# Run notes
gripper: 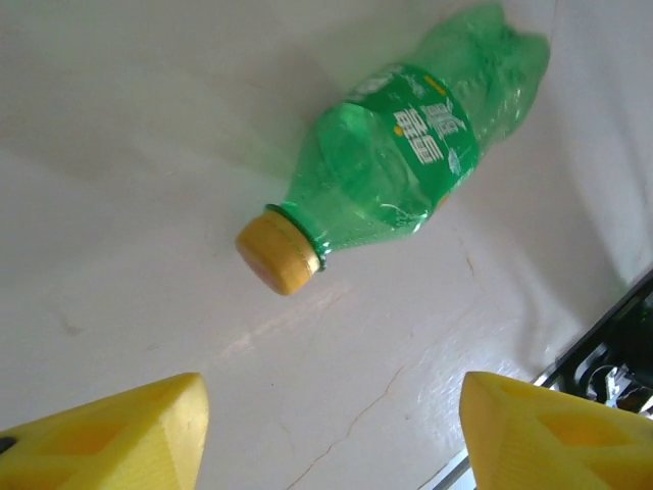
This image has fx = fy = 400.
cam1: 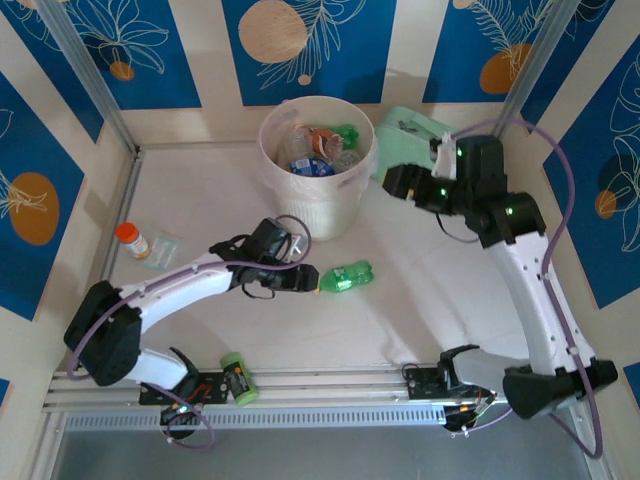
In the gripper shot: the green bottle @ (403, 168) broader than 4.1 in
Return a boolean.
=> False
